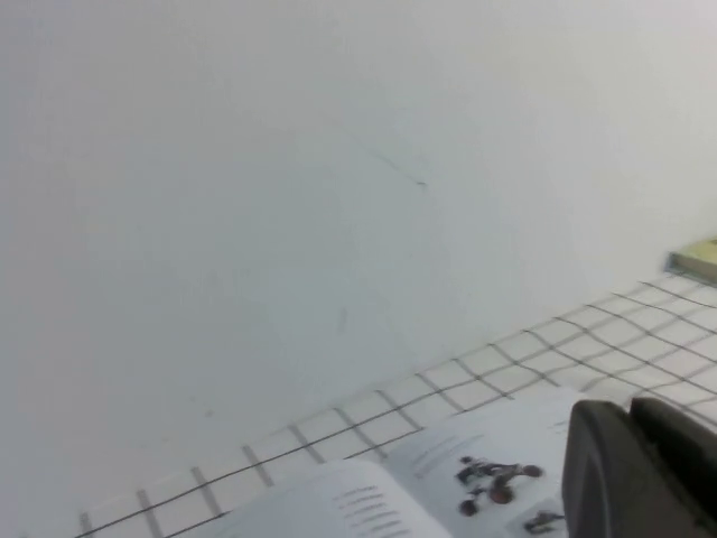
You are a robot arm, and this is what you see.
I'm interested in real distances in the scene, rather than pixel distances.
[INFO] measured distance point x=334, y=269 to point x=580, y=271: 32 centimetres.
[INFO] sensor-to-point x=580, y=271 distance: 79 centimetres.
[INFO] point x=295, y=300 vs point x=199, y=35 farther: Point x=295, y=300.
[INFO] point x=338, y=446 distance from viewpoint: 62 centimetres.
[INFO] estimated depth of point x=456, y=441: 60 centimetres.
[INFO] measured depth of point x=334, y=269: 62 centimetres.
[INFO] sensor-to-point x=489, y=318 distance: 74 centimetres.
